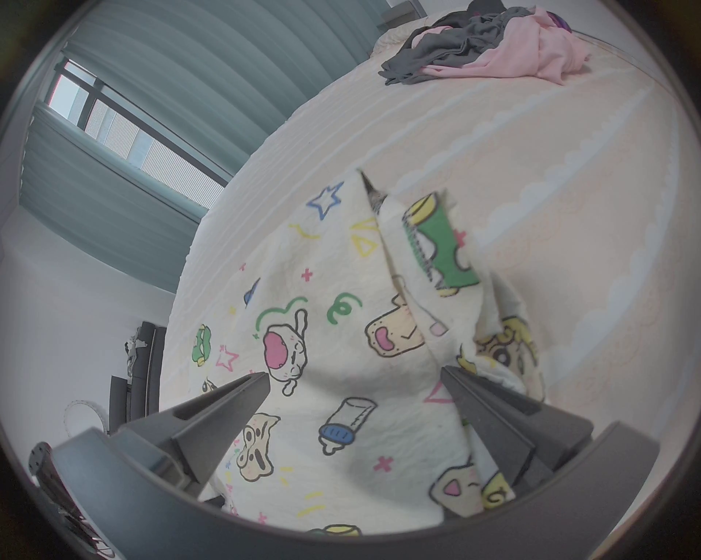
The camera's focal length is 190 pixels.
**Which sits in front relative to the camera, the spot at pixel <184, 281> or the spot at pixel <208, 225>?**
the spot at pixel <184, 281>

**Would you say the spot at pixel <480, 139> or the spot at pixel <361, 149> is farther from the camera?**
the spot at pixel <361, 149>

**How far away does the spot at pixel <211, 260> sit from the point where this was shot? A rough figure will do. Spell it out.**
four hundred five millimetres

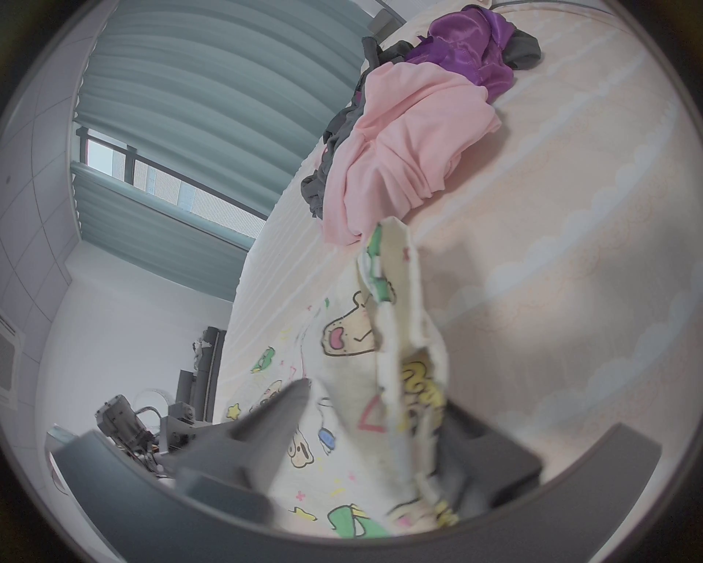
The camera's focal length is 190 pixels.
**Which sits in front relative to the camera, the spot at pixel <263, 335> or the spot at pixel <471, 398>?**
the spot at pixel <471, 398>

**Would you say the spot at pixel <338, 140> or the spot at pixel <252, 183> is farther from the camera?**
the spot at pixel <252, 183>

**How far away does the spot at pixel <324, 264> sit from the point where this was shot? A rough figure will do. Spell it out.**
two hundred eighty-two millimetres

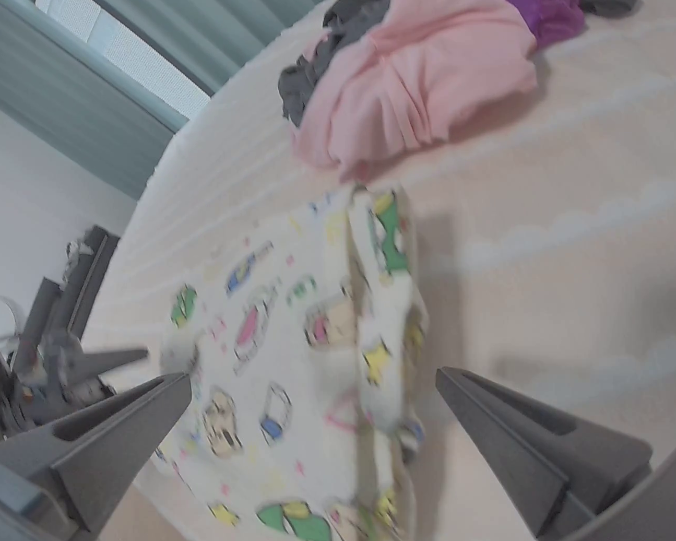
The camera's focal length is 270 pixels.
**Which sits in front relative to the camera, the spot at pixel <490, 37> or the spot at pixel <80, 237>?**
the spot at pixel <490, 37>

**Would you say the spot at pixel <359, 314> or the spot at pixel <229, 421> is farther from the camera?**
the spot at pixel <229, 421>

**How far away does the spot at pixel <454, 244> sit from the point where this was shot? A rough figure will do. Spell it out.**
one hundred sixty-one millimetres

